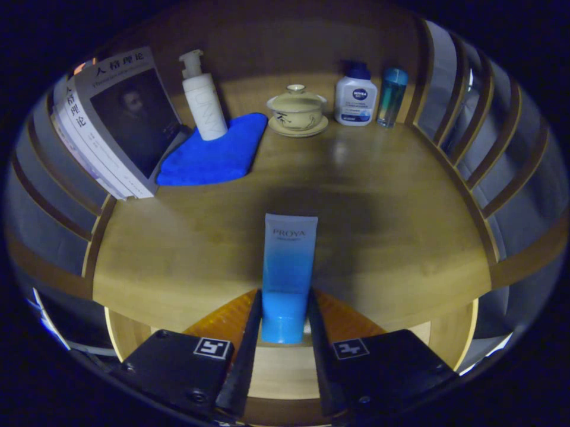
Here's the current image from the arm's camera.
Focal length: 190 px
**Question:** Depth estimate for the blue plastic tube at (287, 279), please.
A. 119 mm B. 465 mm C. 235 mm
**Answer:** A

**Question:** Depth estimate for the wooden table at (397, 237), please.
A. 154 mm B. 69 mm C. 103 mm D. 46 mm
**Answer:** A

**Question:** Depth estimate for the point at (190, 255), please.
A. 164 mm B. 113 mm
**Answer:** A

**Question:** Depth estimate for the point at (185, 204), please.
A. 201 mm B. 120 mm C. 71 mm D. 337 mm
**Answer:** A

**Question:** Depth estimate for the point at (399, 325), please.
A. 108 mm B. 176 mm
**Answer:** A

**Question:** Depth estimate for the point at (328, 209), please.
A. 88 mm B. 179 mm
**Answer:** B

